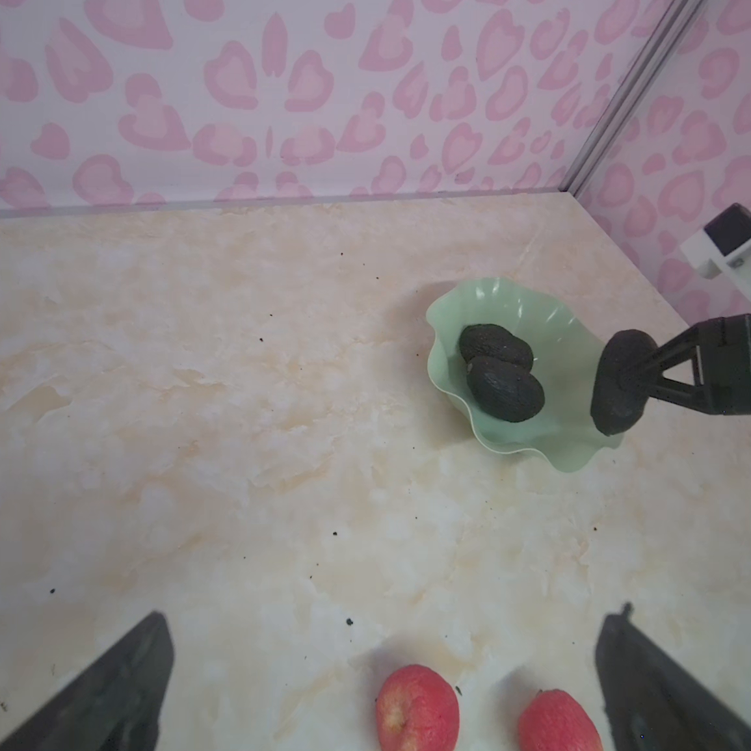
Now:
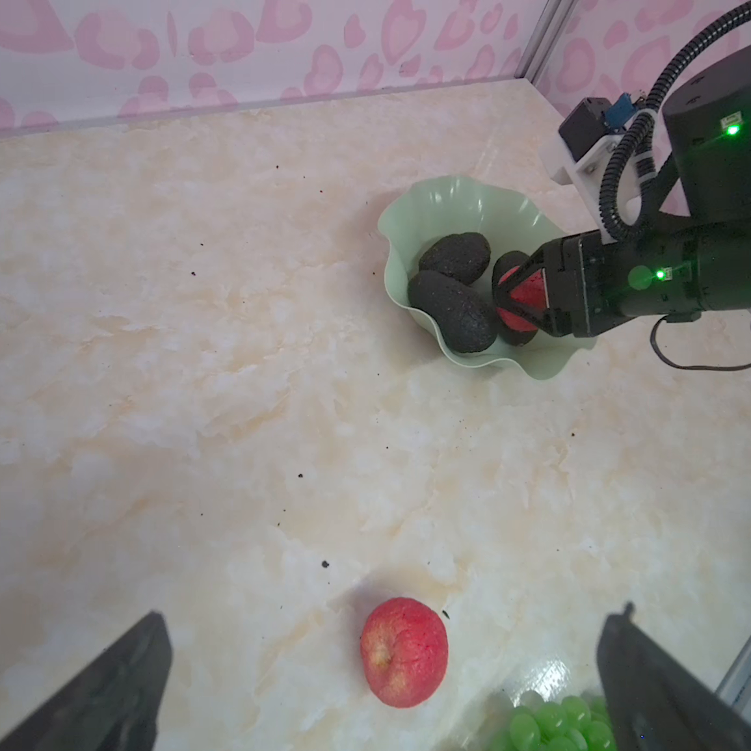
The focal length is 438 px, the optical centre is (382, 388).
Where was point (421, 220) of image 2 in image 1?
[465, 312]
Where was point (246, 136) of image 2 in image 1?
[318, 226]
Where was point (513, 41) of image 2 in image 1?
[559, 161]
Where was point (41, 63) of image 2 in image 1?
[164, 158]
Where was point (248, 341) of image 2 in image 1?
[301, 404]
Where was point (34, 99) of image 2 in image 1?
[151, 183]
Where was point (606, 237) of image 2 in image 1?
moved
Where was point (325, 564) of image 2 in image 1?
[349, 622]
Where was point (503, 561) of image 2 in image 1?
[518, 646]
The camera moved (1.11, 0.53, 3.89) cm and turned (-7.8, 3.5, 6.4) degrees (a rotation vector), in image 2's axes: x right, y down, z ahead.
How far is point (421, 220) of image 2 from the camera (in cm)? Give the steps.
Same point in image 1: (465, 312)
Lens distortion: small, but non-square pixels can throw off triangulation
Depth ≈ 44.3 cm
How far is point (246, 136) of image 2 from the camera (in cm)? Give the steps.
Same point in image 1: (318, 226)
Lens distortion: small, but non-square pixels can throw off triangulation
Depth ≈ 49.4 cm
